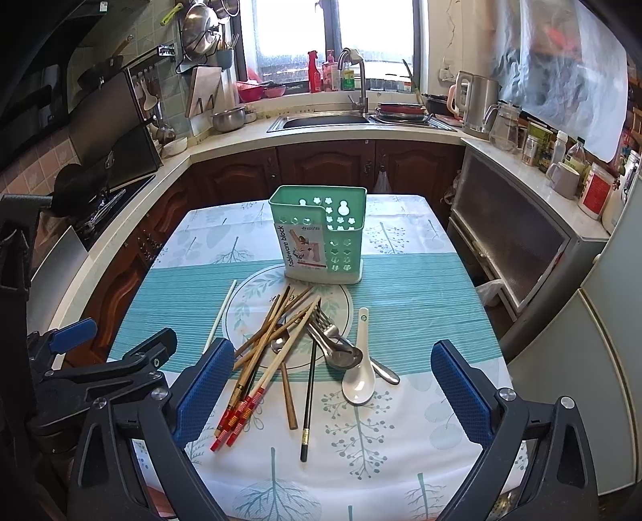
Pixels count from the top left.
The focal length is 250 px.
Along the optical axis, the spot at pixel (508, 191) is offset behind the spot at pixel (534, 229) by 86mm.
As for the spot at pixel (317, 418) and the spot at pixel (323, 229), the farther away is the spot at pixel (323, 229).
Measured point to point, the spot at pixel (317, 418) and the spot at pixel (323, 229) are 243mm apart.
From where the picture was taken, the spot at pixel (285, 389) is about 279mm away.
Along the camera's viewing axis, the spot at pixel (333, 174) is 894mm out.
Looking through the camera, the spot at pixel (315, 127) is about 816mm away.
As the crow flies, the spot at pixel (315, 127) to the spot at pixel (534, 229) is 823mm.
